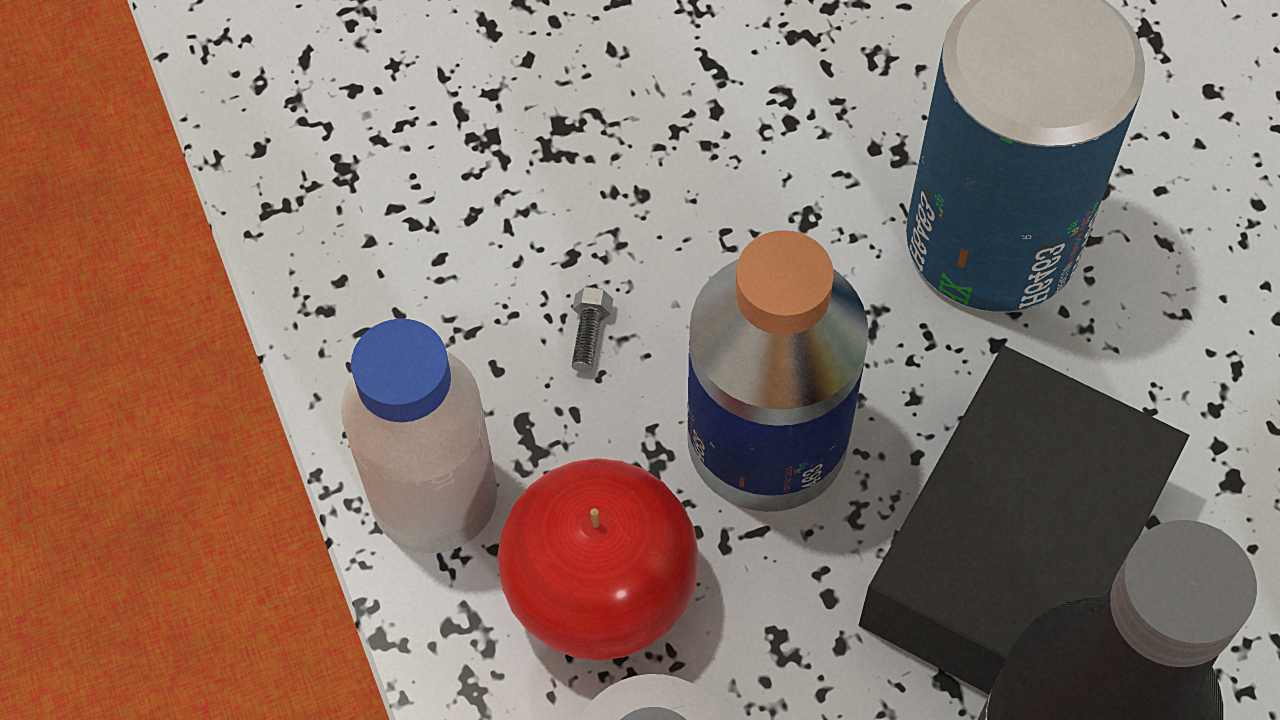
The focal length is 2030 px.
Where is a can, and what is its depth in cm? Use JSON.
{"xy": [1020, 147], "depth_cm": 65.5}
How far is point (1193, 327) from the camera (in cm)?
75.4
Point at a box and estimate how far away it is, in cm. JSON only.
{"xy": [1018, 517], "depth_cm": 67.8}
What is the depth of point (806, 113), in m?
0.799
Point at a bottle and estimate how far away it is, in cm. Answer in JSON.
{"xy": [774, 373], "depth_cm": 64.1}
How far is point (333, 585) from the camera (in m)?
1.544
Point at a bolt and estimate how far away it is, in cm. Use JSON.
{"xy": [589, 324], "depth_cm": 74.8}
